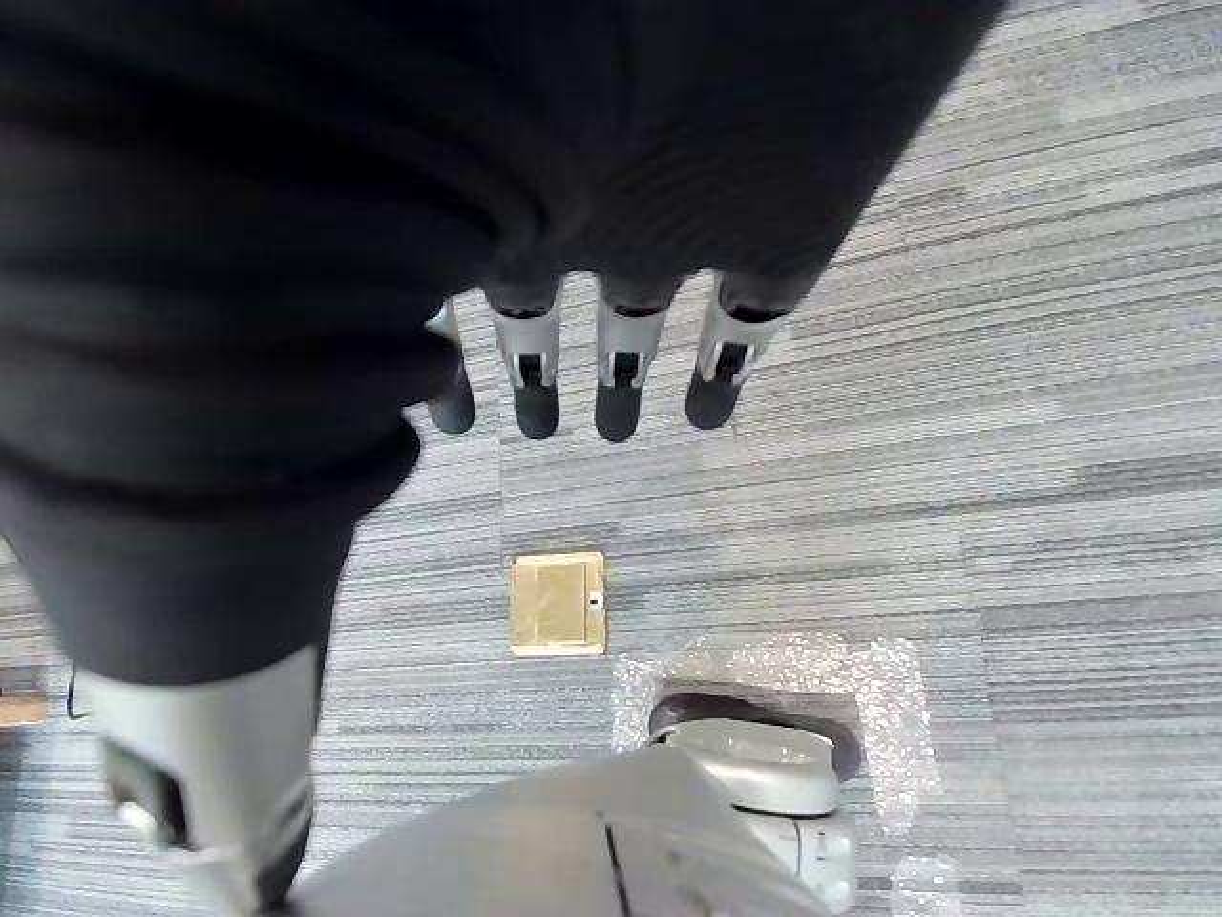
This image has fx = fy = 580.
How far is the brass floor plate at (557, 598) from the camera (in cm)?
63.7
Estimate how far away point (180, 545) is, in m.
0.056
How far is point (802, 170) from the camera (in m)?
0.071
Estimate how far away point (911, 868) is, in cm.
50.9
